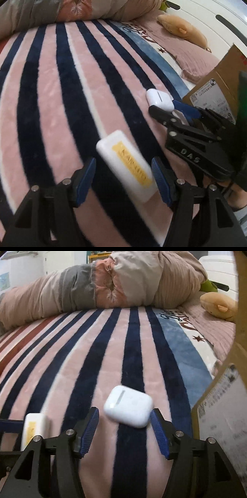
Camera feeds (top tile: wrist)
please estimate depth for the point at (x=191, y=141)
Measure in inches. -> I'd say 4.0 in.
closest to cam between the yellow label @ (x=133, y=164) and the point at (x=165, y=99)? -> Pretty sure it's the yellow label @ (x=133, y=164).
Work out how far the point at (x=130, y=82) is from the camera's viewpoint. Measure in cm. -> 19.4 cm.
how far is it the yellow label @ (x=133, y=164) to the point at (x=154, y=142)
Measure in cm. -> Just about 5.5 cm.
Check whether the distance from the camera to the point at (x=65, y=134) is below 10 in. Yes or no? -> yes
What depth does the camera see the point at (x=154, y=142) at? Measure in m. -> About 0.157 m from the camera.
